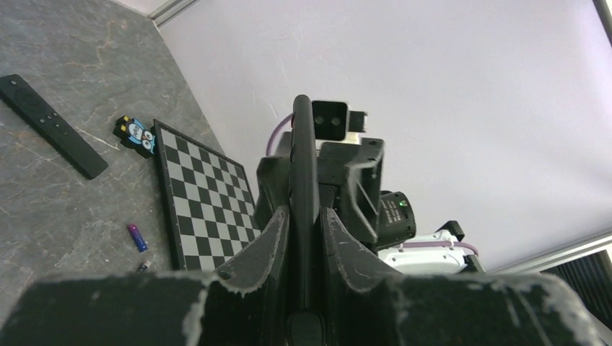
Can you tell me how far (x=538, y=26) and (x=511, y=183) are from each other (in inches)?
14.59

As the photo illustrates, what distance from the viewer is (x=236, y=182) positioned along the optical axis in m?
0.780

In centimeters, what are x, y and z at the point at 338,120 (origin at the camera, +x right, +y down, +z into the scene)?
(2.8, -5.6, 32.6)

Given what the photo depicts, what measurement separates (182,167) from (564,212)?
90.5 cm

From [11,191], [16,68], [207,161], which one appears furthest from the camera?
[207,161]

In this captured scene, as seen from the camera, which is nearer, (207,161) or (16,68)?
(16,68)

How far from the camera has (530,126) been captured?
2.454 feet

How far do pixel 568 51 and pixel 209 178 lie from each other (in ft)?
2.823

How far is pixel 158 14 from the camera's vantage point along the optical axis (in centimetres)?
81.7

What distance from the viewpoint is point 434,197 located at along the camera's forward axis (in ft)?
2.670

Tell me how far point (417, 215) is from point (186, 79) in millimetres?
726

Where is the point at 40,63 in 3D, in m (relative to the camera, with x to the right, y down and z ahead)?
(-0.381, -0.155, 0.435)

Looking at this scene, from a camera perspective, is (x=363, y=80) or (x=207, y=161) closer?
(x=207, y=161)

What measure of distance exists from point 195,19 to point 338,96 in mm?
435

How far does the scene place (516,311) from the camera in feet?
0.109

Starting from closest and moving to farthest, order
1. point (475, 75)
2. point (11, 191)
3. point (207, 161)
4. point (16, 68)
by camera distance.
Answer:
point (11, 191) < point (16, 68) < point (207, 161) < point (475, 75)

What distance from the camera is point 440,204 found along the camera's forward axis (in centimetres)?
81.5

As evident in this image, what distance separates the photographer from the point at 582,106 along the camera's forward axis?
723 mm

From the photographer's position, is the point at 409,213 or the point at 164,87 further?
the point at 164,87

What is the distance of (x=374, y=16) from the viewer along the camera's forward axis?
0.759m

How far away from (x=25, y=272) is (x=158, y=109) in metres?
0.408

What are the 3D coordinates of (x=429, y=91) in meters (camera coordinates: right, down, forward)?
(0.294, -0.204, 0.770)

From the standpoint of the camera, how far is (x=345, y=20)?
771mm
